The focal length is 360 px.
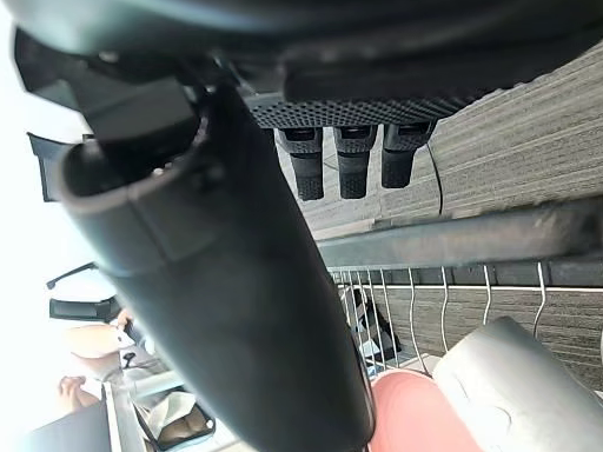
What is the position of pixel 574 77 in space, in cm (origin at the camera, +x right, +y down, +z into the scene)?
(46.3, -25.4, 56.4)

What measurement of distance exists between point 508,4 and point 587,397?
235mm

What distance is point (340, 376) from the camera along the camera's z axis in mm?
66

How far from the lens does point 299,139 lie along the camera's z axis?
0.125 m

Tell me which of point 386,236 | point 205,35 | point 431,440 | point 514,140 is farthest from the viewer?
point 514,140

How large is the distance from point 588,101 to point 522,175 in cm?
16.1

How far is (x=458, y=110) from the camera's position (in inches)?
3.29

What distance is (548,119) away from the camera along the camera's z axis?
23.92 inches

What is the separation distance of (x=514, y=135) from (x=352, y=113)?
72.5cm

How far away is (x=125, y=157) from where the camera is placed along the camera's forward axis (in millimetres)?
53

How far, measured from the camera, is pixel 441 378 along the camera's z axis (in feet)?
0.728

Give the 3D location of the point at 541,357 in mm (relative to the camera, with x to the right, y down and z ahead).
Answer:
(144, 79, 202)

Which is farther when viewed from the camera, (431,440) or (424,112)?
(431,440)

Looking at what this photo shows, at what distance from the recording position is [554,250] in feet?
0.331

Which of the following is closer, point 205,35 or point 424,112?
point 205,35

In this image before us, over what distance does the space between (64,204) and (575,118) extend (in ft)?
2.450

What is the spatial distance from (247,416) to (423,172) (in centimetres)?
88.0

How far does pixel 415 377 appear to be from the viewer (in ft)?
1.088

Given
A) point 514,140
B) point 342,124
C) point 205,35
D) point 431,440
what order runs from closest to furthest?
point 205,35 → point 342,124 → point 431,440 → point 514,140

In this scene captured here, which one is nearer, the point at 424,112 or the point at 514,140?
the point at 424,112

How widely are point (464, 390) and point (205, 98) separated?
225mm

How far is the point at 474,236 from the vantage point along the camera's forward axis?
128 millimetres

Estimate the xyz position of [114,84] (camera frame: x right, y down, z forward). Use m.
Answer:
(-0.024, -0.019, 0.049)
